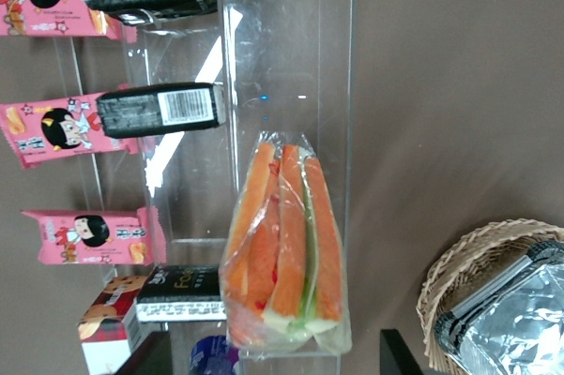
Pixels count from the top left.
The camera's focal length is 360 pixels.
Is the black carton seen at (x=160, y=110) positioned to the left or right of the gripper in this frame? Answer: left
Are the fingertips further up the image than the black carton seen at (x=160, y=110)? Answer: no
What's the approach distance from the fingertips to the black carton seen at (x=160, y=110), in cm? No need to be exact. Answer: 8cm
